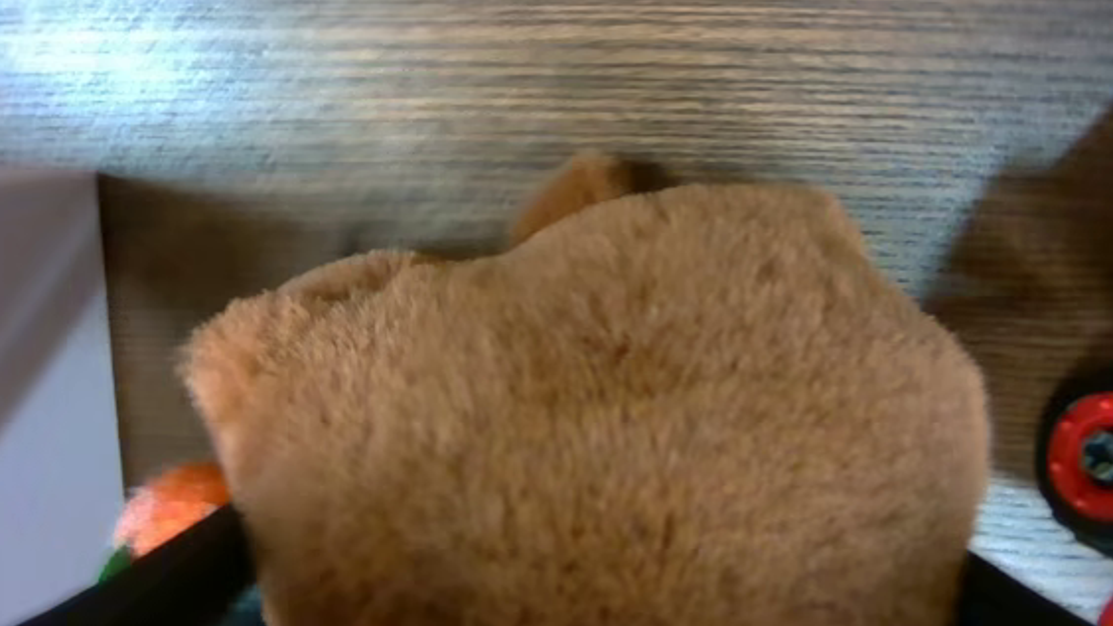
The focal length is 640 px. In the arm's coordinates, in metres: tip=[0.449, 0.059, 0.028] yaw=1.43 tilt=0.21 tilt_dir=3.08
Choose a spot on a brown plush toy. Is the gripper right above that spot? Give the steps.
Brown plush toy: pixel (626, 423)
Going straight down, the gripper lands at: (569, 399)
Offset right in the image ≈ 0.007 m
Offset up in the image ≈ 0.024 m, after correcting for the viewing angle (in raw pixels, the point is below the landing spot)
Image right, in the arm's axes = (cos(yaw), sin(yaw)) = (cos(1.43), sin(1.43)) = (0.140, 0.990)
Image up, in the arm's axes = (-sin(yaw), cos(yaw)) = (-0.990, 0.140)
Move = offset right × image right + offset up × image up = 0.007 × (0.140, 0.990) + 0.024 × (-0.990, 0.140) = (-0.023, 0.010) m
Goal = tip + move = (0.449, 0.059) + (-0.023, 0.010) = (0.426, 0.069) m
Distance to move = √((-0.023)² + 0.010²) = 0.025 m
Lined up (within 0.02 m)? 0.025 ≥ 0.02, so no
